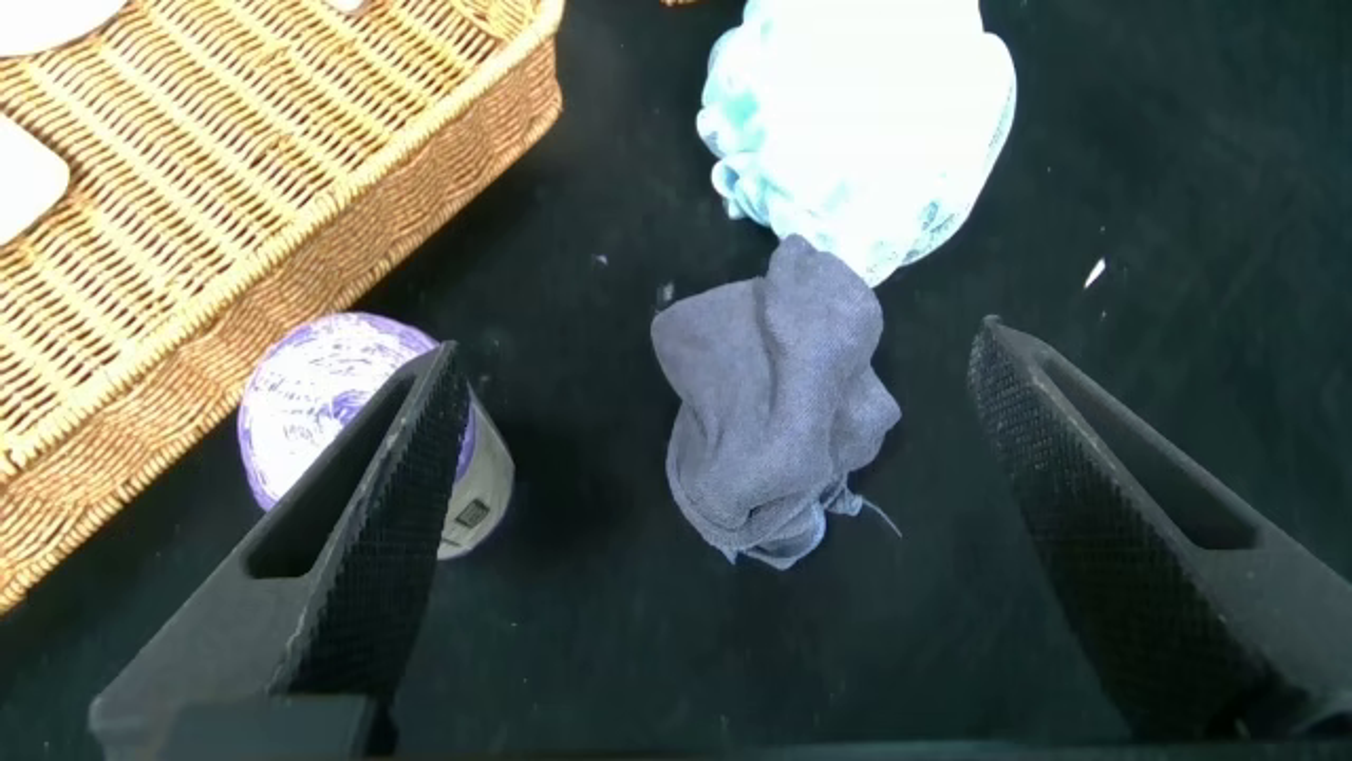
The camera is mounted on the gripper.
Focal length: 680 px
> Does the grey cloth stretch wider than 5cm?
yes
